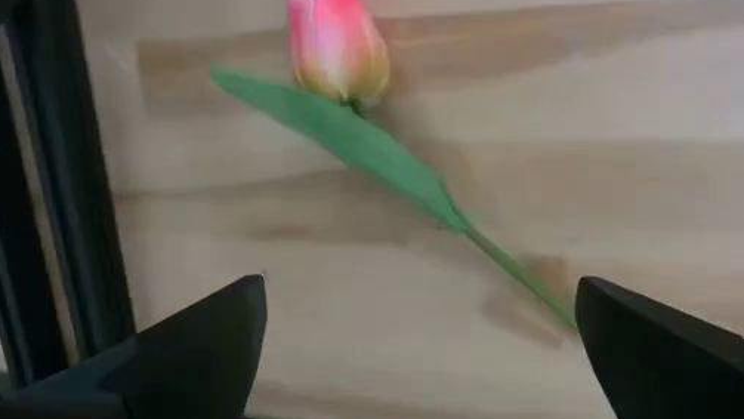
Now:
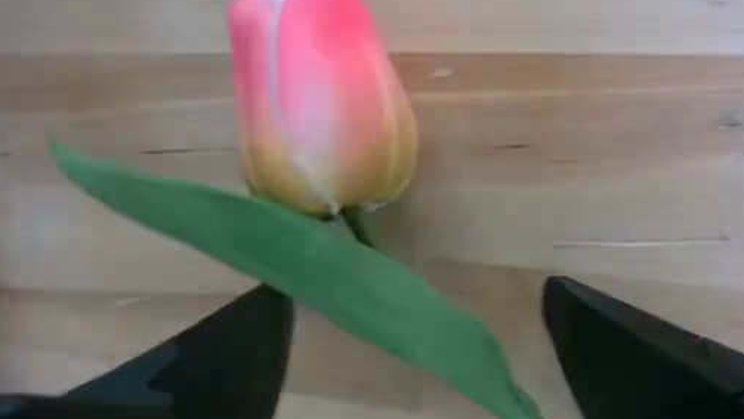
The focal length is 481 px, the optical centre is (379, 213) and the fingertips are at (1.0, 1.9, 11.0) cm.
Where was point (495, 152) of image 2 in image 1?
[441, 73]
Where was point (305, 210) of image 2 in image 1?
[328, 97]
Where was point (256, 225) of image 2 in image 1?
[303, 104]
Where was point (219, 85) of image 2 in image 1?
[278, 46]
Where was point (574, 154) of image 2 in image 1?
[484, 70]
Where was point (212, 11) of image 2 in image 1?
[272, 3]
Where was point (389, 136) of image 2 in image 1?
[371, 56]
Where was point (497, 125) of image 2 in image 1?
[440, 56]
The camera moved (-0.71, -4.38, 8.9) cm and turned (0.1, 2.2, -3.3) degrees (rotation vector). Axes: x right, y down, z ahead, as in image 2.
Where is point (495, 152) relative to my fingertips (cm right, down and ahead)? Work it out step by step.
In image 1: (441, 73)
Lens distortion: small
Corrected for the turn = (441, 73) rotated by (-0.1, -2.2, 3.3) degrees = (430, 78)
Disparity in y = 78 − 152 = -74 px
Pixels from centre = 78 − 213 = -135 px
Depth = (focal length × move down − pixels from centre × move ahead) / disparity = (481 × (-4.38) − (-135) × 8.9) / (-74) = (-2106.78 − (-1201.5)) / (-74) = -905.28 / (-74) = 12.2 cm
Right of the camera = (x − centre x) × depth / focal length = (495 − 379) × 12.2 / 481 = 2.9 cm
Down from the camera = (y − centre y) × depth / focal length = (152 − 213) × 12.2 / 481 = -1.5 cm
Offset = (right, down, depth) − fingertips = (2.9, -1.5, 12.2) − (1.0, 1.9, 11.0) = (1.9, -3.4, 1.2) cm
Would closing now pinch that exact spot? no
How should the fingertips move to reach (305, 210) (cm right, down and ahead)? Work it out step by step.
In image 1: (328, 97)
Lens distortion: small
Corrected for the turn = (328, 97) rotated by (-0.1, -2.2, 3.3) degrees = (316, 94)
Disparity in y = 94 − 210 = -116 px
Pixels from centre = 94 − 213 = -119 px
Depth = (focal length × move down − pixels from centre × move ahead) / disparity = (481 × (-4.38) − (-119) × 8.9) / (-116) = (-2106.78 − (-1059.1)) / (-116) = -1047.68 / (-116) = 9.0 cm
Right of the camera = (x − centre x) × depth / focal length = (305 − 379) × 9.0 / 481 = -1.4 cm
Down from the camera = (y − centre y) × depth / focal length = (210 − 213) × 9.0 / 481 = -0.1 cm
Offset = (right, down, depth) − fingertips = (-1.4, -0.1, 9.0) − (1.0, 1.9, 11.0) = (-2.4, -2.0, -2.0) cm
Would closing now pinch that exact spot? no
